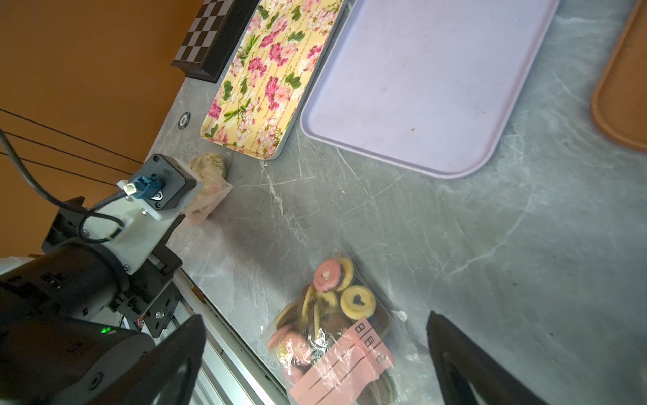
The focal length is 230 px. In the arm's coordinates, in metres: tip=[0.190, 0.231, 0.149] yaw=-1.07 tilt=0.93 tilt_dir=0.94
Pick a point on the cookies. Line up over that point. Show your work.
Cookies: at (356, 301)
Spot straight below the gripper: (391, 306)
Offset right in the image ≈ -0.024 m
Offset up in the image ≈ 0.004 m
Image right, in the arm's axes = (cos(yaw), sin(yaw)) = (cos(-1.07), sin(-1.07)) = (0.480, -0.877)
Image up, in the arm's axes = (-sin(yaw), cos(yaw)) = (0.877, 0.480)
Move = offset right × image right + offset up × image up = -0.024 × (0.480, -0.877) + 0.004 × (0.877, 0.480) = (-0.008, 0.023) m
Goal = tip + move = (0.190, 0.231) + (-0.008, 0.023) = (0.182, 0.254) m
Length of the move = √((-0.008)² + 0.023²) = 0.024 m
Lined up before moving (within 0.02 m)? 0.024 ≥ 0.02, so no
